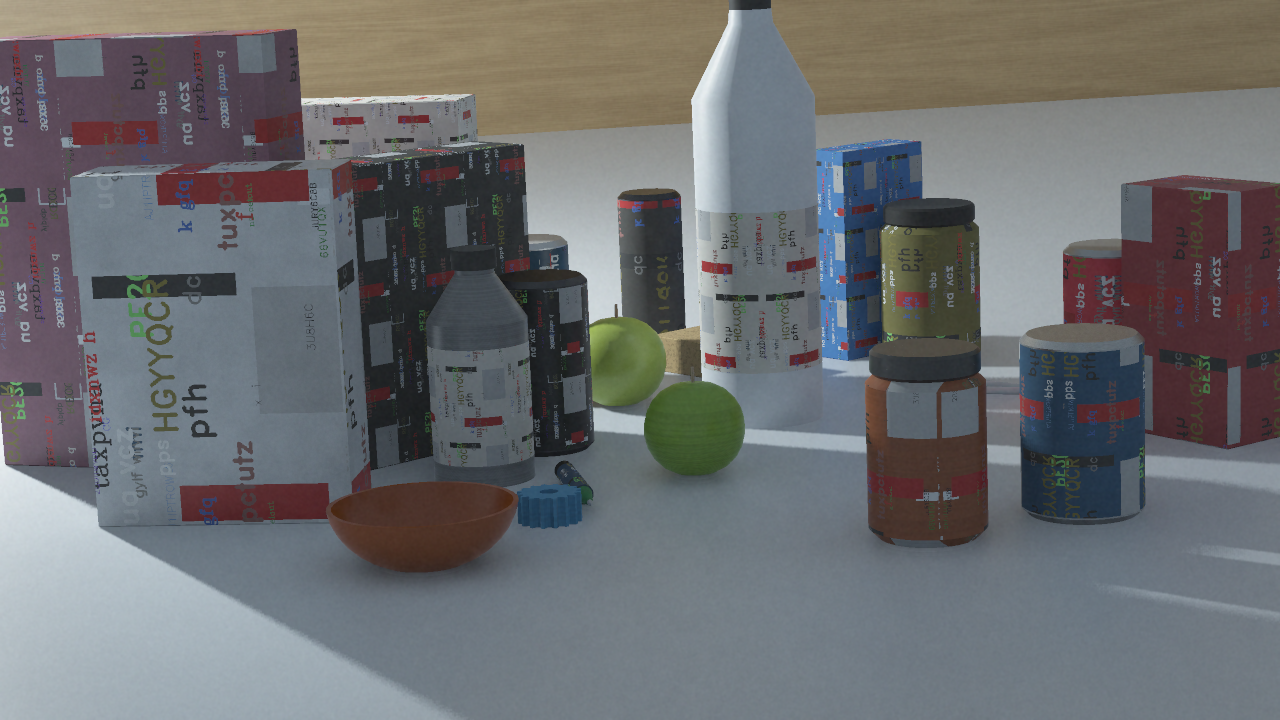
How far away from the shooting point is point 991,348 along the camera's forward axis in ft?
6.761

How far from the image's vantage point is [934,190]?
3121 millimetres

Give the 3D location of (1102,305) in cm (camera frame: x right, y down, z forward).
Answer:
(32.2, -3.8, 174.7)

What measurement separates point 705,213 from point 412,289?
0.220 metres

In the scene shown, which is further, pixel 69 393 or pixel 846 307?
pixel 846 307

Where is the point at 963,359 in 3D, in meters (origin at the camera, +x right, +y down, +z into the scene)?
(0.185, 0.000, 1.437)

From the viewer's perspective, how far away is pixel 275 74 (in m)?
1.679

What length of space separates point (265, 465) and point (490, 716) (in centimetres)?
42.6

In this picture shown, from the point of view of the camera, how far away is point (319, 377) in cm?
155.3

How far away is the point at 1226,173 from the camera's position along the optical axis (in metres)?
3.170

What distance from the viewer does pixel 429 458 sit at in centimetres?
174.2

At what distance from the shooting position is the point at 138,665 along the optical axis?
129.1 centimetres

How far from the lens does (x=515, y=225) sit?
70.07 inches

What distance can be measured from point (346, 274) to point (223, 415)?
116mm

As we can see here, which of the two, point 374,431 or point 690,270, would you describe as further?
point 690,270

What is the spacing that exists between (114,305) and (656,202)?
622 mm

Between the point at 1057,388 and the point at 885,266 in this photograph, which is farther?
the point at 885,266

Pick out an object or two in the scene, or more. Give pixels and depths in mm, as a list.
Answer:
- jar (926, 443): 1436 mm
